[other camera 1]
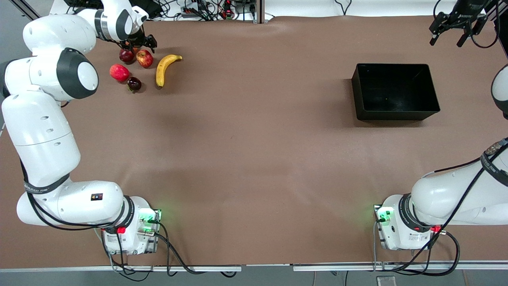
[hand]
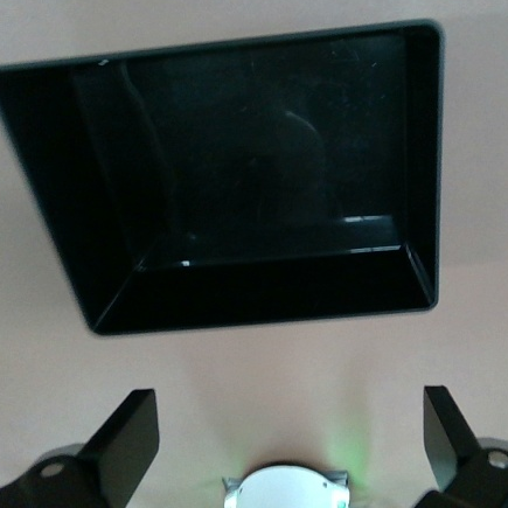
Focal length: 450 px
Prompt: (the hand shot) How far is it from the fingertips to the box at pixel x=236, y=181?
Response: Roughly 32.1 cm

